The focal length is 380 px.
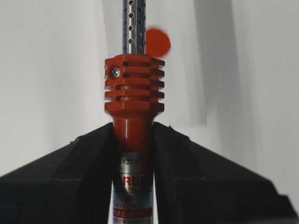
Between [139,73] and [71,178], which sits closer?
[71,178]

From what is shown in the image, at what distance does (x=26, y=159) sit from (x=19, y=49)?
7.0 cm

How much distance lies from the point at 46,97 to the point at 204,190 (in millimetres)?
177

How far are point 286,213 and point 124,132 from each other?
0.083m

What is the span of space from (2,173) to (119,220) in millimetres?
126

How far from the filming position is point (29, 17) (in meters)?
0.232

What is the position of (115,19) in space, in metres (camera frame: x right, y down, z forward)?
(-0.020, -0.053, 0.217)

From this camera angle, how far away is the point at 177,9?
0.226 metres

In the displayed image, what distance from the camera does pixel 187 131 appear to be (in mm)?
241

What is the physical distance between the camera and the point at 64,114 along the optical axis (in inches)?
9.36

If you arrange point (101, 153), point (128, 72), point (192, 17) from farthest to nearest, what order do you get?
point (192, 17), point (128, 72), point (101, 153)

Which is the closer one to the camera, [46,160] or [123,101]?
[46,160]

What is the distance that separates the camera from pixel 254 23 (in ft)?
0.779

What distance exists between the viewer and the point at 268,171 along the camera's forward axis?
0.802ft

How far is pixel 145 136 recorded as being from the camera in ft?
0.484

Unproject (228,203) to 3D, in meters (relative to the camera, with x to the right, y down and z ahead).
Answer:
(0.016, 0.018, 0.075)

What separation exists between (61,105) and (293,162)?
0.151 m

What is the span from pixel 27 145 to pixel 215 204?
0.187 metres

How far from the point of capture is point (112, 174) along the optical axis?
14.9cm

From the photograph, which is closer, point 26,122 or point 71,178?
point 71,178

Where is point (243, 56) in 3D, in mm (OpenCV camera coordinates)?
(58, -34, 239)

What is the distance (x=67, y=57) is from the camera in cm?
23.5

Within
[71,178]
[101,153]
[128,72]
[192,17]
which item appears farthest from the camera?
[192,17]
